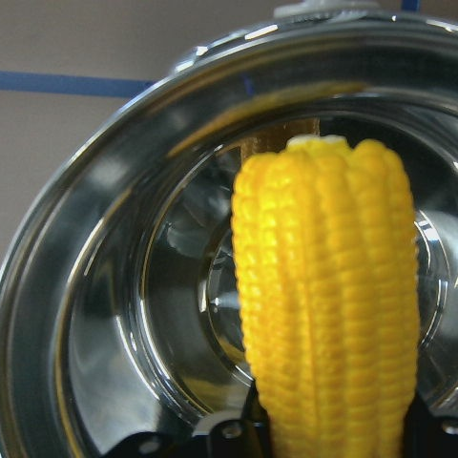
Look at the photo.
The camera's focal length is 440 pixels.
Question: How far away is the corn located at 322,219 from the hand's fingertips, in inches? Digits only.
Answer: 3.0

